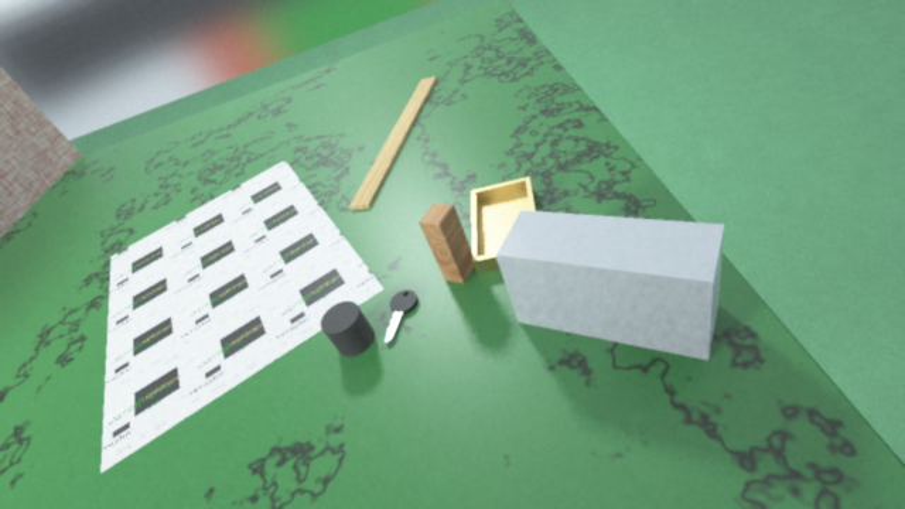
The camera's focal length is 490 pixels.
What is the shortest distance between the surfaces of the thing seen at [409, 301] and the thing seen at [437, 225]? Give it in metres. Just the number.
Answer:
0.02
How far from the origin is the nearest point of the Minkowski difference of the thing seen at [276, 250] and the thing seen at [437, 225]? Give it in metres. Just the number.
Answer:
0.05
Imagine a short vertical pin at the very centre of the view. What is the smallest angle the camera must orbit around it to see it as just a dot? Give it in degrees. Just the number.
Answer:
50
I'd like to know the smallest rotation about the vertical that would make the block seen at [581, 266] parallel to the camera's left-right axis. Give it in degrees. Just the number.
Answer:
28
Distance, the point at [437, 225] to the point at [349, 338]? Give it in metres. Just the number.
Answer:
0.09
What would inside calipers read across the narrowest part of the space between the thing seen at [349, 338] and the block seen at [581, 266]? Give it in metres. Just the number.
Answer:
0.10
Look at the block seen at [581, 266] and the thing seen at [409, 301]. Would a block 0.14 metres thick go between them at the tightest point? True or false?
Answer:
false
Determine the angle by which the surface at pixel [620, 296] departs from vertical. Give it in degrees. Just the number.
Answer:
0
